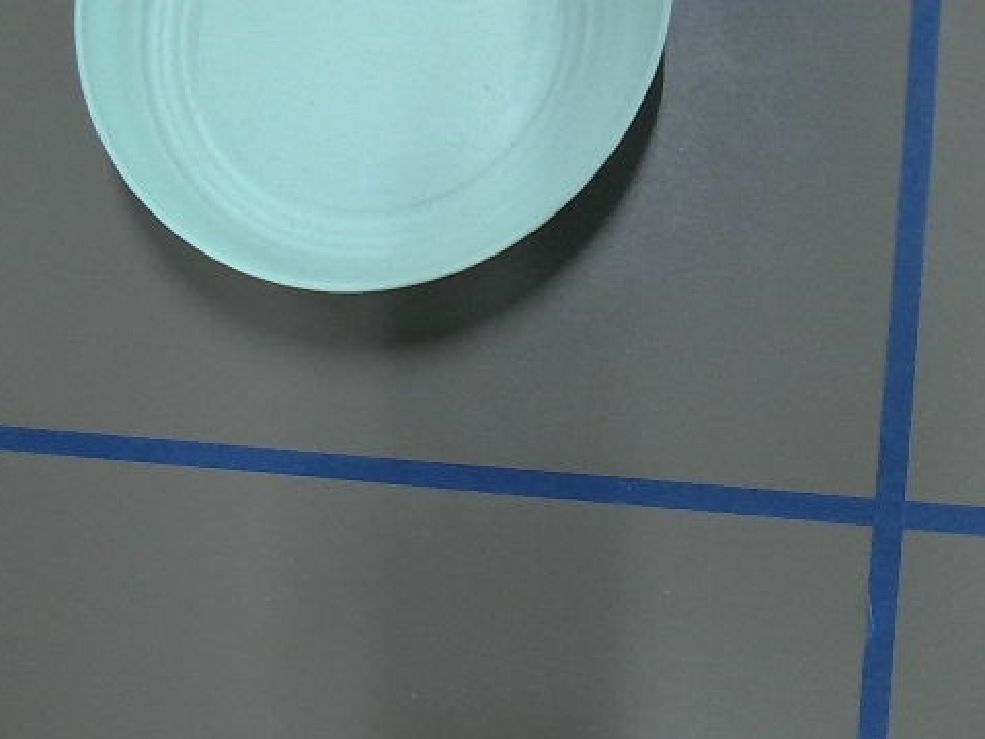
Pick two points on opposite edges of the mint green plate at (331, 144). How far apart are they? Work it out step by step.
Actual span ≈ 19.6 cm
Edges: (105, 145), (614, 145)
Apparent span = 614 - 105 = 509 px
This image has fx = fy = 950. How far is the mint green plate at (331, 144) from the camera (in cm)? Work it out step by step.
Distance = focal length * actual span / apparent span = 950 * 19.6 / 509 = 36.6 cm
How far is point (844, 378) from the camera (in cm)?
35.2
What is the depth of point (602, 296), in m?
0.367
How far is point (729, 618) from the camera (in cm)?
35.5
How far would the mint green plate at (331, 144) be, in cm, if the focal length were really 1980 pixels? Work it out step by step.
Distance = focal length * actual span / apparent span = 1980 * 19.6 / 509 = 76.2 cm
